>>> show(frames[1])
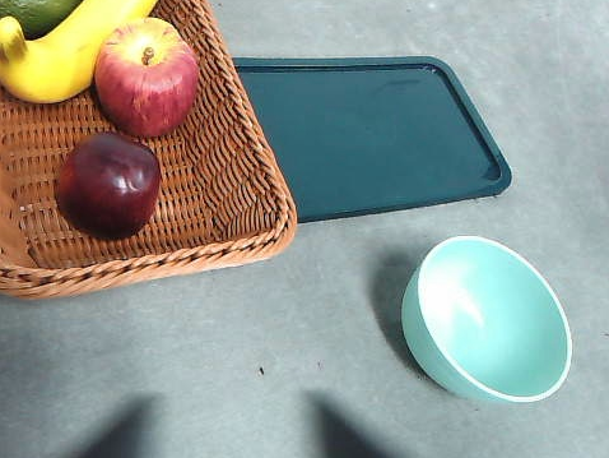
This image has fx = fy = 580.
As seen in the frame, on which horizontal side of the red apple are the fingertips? right
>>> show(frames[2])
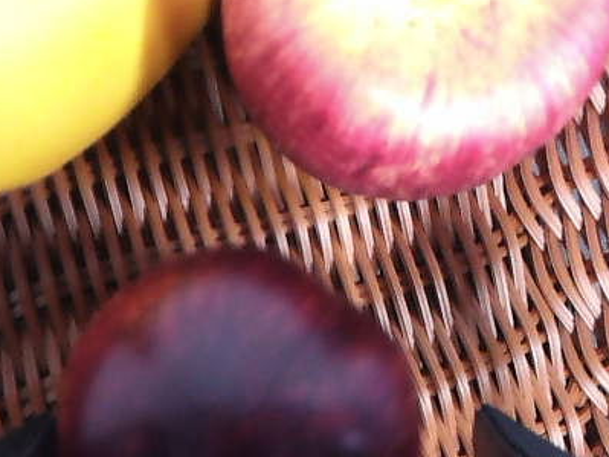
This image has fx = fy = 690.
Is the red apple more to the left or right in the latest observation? right
